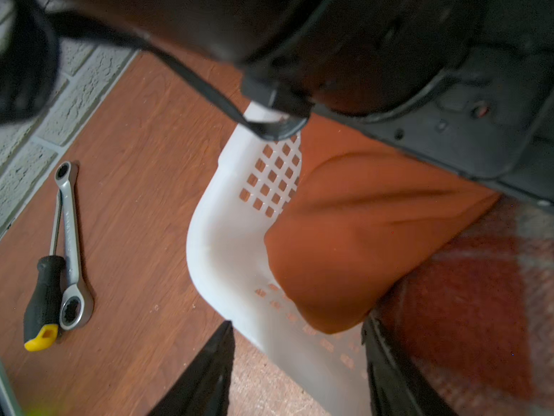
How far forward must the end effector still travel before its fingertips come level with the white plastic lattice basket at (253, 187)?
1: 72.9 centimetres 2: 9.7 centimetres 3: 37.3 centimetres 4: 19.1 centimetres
2

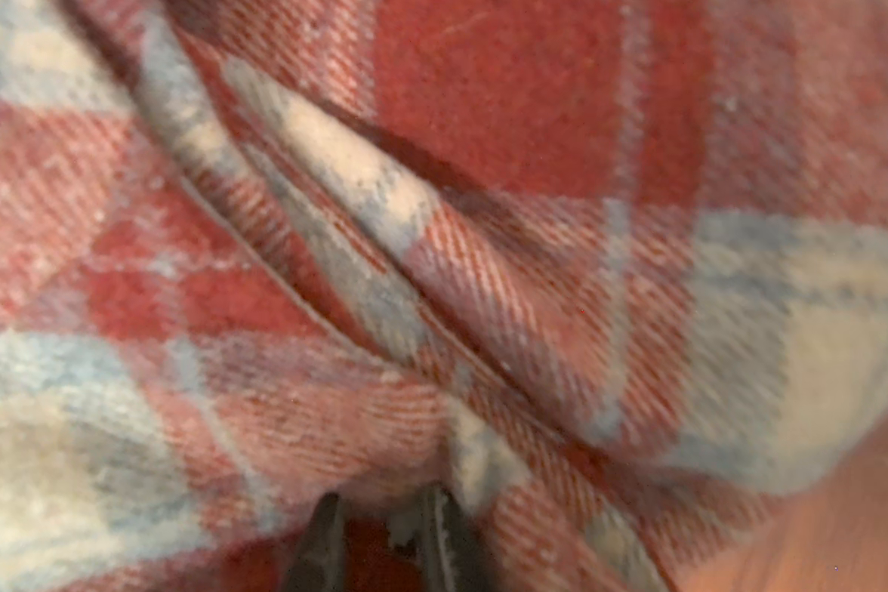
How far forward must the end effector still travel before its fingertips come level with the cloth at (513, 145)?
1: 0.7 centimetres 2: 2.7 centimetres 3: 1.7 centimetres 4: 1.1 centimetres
2

